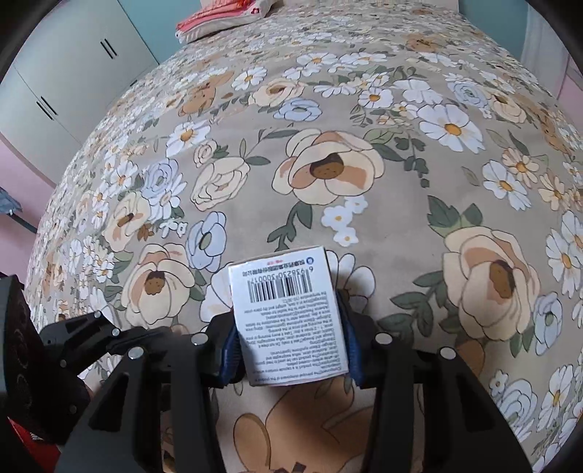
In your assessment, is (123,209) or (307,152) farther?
(123,209)

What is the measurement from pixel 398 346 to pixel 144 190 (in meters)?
0.302

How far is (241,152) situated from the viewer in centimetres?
20.7

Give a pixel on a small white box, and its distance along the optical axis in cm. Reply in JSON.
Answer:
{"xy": [284, 291], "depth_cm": 8.8}

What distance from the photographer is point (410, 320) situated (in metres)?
0.116

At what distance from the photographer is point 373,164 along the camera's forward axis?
0.547 ft

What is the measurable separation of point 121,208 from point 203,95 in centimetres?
24.6

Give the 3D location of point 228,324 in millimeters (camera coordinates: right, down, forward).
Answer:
(-29, 36, 89)

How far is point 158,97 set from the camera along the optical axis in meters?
0.436

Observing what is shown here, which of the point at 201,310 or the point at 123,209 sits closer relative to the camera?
the point at 201,310

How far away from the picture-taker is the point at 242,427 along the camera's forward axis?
0.110m

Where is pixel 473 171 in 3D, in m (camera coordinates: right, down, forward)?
(0.158, -0.062, 0.142)

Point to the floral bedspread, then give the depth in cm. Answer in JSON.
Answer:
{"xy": [364, 225], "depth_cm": 14.8}

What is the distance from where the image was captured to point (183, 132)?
0.268 meters

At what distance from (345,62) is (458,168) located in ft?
0.837

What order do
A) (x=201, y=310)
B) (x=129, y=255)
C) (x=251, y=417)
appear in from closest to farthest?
(x=251, y=417)
(x=201, y=310)
(x=129, y=255)

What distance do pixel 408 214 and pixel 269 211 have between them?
0.105 m

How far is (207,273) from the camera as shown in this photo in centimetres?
16.4

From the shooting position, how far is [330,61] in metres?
0.272
